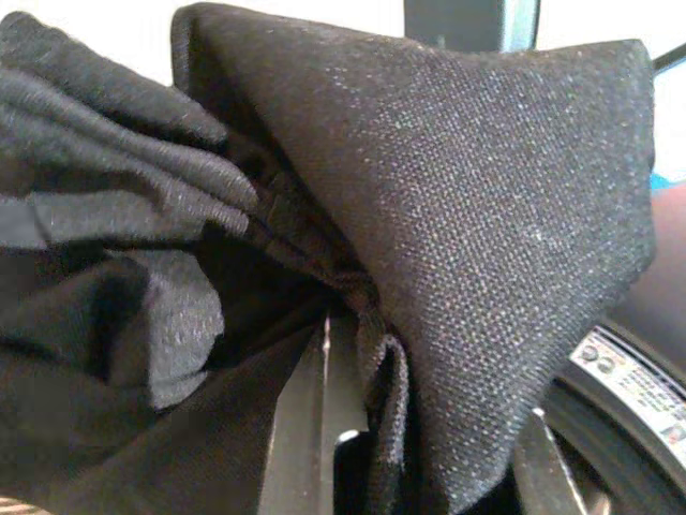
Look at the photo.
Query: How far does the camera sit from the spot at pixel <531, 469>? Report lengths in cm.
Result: 6.6 centimeters
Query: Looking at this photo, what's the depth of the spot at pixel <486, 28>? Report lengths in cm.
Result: 19.5 centimeters
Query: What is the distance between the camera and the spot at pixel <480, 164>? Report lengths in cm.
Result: 8.0 centimeters
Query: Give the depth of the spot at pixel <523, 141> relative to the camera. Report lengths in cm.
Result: 8.2 centimeters
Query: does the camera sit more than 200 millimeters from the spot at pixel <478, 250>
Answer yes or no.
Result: No
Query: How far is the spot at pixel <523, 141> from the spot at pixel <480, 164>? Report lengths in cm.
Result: 1.1 centimeters
